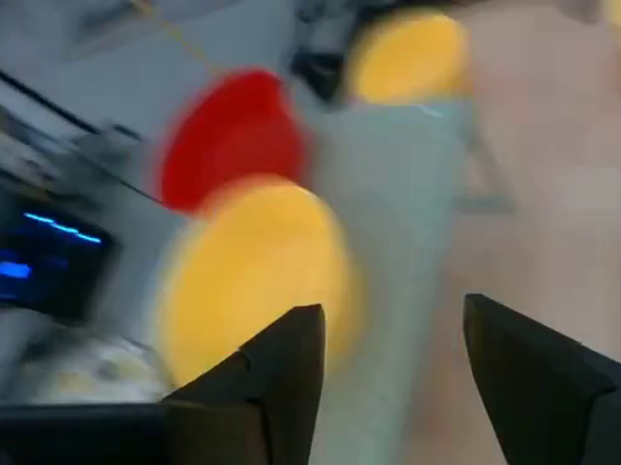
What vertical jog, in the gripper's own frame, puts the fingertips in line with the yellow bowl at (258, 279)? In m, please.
down: 0.052
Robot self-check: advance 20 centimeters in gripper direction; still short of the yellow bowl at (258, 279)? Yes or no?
no
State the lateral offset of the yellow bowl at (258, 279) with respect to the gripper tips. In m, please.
left: 0.065
